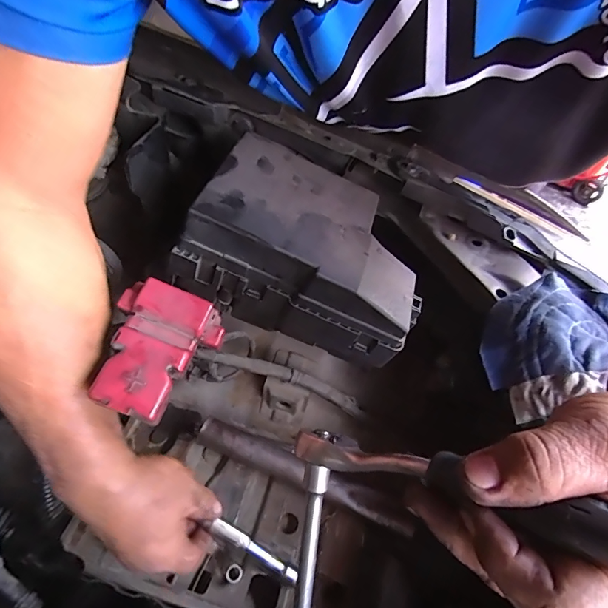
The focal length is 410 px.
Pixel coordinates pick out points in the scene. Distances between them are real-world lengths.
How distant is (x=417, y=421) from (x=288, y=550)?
191 millimetres

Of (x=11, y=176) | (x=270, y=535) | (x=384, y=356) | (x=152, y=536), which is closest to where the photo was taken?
(x=11, y=176)

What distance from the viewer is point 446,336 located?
0.480m

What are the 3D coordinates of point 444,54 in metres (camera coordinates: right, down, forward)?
(0.075, -0.134, 0.220)

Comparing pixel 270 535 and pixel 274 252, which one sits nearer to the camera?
pixel 274 252

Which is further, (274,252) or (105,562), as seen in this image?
(105,562)

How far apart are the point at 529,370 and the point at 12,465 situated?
1.824 ft

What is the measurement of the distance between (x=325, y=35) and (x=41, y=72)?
0.145 meters

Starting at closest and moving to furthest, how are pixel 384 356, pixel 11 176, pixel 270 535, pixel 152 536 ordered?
pixel 11 176 < pixel 152 536 < pixel 384 356 < pixel 270 535

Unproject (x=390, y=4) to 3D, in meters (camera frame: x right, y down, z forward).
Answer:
(0.042, -0.147, 0.202)

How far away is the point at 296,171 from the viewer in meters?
0.400

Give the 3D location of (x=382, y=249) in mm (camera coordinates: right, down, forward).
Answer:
(72, -50, 382)

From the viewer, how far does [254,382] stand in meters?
0.483

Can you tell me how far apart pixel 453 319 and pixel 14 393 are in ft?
1.383

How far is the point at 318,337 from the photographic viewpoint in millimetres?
400

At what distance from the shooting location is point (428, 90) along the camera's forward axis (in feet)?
0.819

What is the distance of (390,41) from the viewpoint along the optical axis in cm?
22.3

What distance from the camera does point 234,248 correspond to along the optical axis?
1.134ft

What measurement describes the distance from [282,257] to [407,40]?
7.05 inches

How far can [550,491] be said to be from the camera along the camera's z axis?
15.4 cm

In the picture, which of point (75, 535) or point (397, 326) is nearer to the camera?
point (397, 326)

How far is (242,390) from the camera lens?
0.488 meters

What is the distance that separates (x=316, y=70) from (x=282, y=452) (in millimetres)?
363
